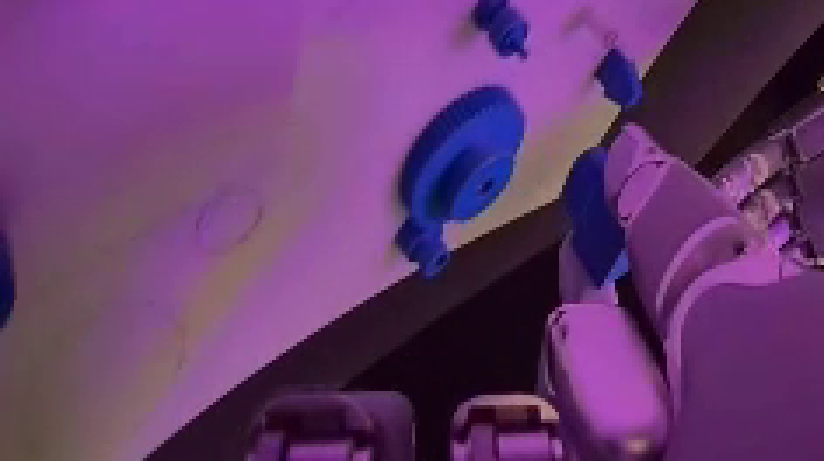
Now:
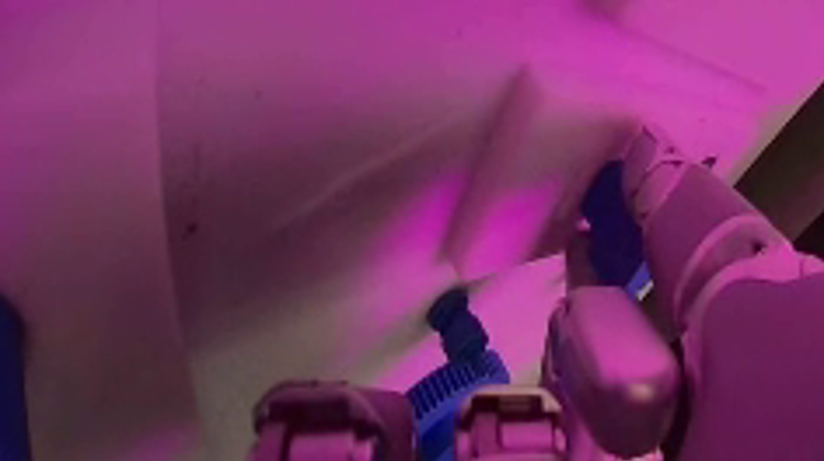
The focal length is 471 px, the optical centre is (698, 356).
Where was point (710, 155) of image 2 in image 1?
out of view
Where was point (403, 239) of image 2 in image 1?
out of view
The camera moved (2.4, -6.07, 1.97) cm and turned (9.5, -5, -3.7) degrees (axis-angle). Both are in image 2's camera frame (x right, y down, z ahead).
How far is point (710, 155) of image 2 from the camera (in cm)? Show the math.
In image 1: out of view, so can't triangulate
Estimated depth ~ 16.8 cm
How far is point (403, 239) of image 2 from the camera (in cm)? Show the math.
In image 1: out of view, so can't triangulate
Estimated depth ~ 9.6 cm
